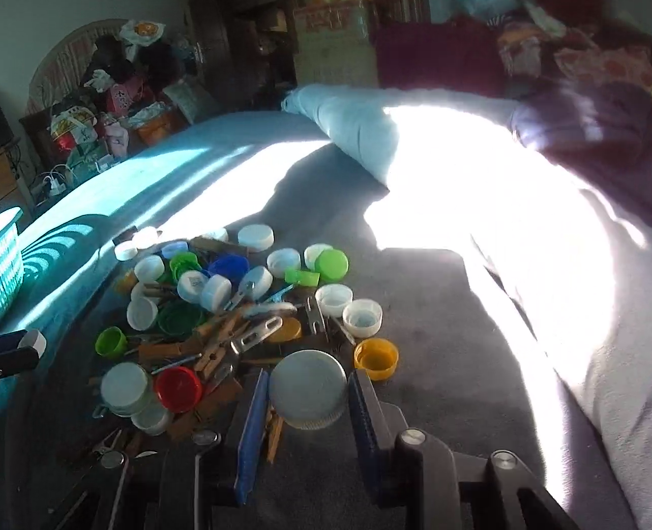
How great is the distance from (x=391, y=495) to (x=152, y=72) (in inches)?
87.18

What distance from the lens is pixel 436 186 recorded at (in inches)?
13.19

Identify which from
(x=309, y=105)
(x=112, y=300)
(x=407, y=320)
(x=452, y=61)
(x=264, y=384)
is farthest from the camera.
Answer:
(x=452, y=61)

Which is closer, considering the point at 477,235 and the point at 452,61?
the point at 477,235

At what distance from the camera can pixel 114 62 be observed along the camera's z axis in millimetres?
1228

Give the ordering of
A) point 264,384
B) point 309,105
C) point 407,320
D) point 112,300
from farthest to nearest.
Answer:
1. point 309,105
2. point 112,300
3. point 407,320
4. point 264,384

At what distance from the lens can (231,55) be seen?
2.213 metres

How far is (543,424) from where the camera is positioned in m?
0.149

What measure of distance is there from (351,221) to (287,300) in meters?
0.158

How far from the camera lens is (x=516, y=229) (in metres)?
0.228

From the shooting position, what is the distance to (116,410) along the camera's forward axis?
157 millimetres

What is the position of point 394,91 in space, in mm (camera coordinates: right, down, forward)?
(216, -540, 846)

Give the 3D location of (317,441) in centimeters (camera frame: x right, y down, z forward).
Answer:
(-0.4, 10.4, 16.4)

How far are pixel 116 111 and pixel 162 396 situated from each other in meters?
1.901

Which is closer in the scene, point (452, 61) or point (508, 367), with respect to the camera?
point (508, 367)

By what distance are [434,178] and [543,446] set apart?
0.289 metres

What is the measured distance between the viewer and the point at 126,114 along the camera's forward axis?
4.597 feet

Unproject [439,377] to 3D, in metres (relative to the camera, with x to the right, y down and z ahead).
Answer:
(0.079, 0.075, 0.194)

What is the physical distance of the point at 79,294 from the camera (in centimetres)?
28.9

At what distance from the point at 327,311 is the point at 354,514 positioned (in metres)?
0.149

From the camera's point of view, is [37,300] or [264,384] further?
[37,300]

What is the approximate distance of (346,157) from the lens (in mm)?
559

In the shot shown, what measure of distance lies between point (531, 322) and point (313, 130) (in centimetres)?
70.1
